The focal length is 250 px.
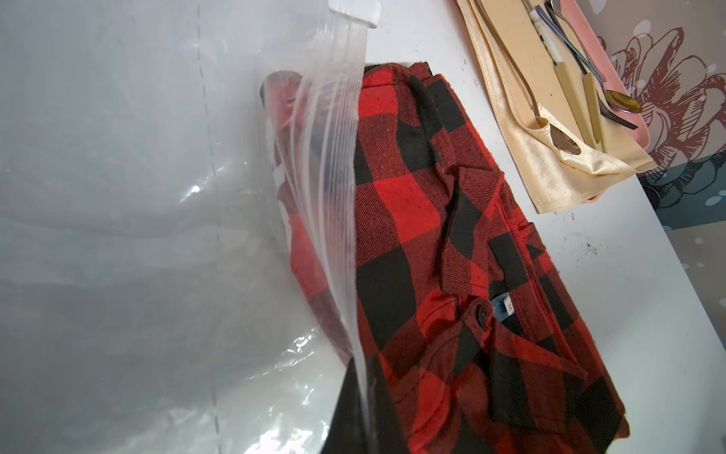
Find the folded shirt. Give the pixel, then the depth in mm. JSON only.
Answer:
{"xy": [452, 274], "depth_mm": 164}

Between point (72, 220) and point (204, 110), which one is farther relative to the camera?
point (204, 110)

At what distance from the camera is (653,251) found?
33.6 centimetres

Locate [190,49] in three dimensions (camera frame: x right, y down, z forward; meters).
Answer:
(-0.112, -0.105, 0.165)

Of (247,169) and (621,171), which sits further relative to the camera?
(621,171)

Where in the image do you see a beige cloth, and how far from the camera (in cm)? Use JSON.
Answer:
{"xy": [523, 47], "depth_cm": 32.1}

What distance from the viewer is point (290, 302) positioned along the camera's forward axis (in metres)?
0.15

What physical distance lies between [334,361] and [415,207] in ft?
0.34

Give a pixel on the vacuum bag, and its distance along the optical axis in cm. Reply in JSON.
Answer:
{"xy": [137, 236], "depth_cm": 13.1}

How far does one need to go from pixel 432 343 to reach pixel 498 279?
86 millimetres

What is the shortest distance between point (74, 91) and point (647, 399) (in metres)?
0.52

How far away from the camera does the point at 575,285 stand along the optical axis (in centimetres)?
25.9

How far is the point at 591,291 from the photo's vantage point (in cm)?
26.6

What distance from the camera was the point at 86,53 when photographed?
0.466 feet

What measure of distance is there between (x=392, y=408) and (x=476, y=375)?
0.12 metres

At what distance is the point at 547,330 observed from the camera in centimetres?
18.9

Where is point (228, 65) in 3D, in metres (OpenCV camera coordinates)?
(-0.090, -0.099, 0.172)

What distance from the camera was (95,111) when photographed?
13.7cm

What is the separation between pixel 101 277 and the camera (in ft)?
0.40

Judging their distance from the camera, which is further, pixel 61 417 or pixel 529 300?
pixel 529 300
